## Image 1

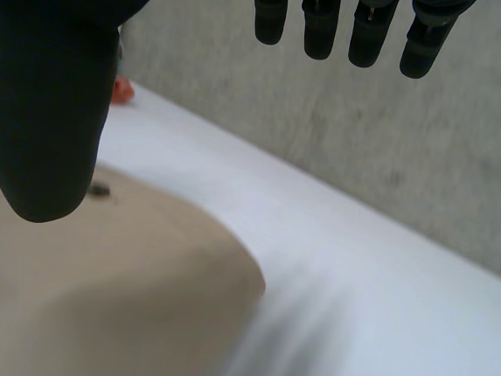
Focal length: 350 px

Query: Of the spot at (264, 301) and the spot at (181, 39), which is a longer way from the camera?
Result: the spot at (181, 39)
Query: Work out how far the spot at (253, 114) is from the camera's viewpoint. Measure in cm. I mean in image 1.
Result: 76.2 centimeters
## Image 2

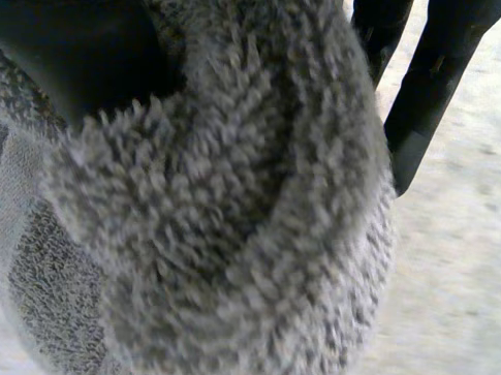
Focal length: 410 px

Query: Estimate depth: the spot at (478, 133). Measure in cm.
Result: 55.6 centimeters
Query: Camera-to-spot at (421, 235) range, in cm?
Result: 51.8 centimeters
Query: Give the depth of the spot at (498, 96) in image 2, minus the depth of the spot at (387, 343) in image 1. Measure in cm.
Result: 26.1 centimeters
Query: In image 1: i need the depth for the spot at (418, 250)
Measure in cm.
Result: 54.9 centimeters
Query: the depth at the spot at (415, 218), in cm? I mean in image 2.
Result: 52.2 centimeters
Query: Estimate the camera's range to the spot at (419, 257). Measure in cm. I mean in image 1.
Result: 52.2 centimeters
